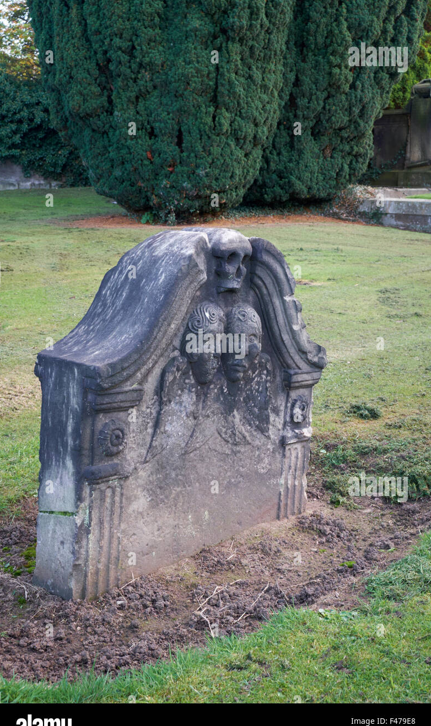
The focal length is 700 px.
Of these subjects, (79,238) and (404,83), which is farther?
(404,83)

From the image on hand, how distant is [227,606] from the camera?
9.99ft

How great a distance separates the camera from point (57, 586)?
3049 mm

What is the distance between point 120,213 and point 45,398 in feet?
43.2

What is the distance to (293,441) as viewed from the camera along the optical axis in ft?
12.4

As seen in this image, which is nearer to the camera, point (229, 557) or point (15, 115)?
point (229, 557)

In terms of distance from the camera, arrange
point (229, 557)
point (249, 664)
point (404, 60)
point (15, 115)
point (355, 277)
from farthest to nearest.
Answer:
point (15, 115) > point (404, 60) > point (355, 277) > point (229, 557) > point (249, 664)

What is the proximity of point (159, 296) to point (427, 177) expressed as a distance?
63.8ft

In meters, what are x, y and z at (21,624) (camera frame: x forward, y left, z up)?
(2.88, 0.80, -1.08)

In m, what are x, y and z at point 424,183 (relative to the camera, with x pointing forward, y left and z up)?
(20.71, -6.15, 5.29)

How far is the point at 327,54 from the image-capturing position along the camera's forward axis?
14665mm

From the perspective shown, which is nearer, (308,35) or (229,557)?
(229,557)

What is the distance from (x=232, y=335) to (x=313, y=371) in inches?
24.6

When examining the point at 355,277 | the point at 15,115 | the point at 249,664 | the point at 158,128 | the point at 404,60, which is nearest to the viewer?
the point at 249,664

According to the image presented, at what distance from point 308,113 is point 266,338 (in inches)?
499

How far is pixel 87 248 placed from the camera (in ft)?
36.3

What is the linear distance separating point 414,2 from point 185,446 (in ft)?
51.5

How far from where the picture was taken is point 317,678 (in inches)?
94.2

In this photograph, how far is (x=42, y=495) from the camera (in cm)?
310

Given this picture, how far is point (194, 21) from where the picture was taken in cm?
1232

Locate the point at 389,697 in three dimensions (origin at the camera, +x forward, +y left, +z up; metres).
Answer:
(2.25, -0.56, -1.08)

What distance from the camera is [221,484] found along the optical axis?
11.6ft

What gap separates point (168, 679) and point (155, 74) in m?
12.3
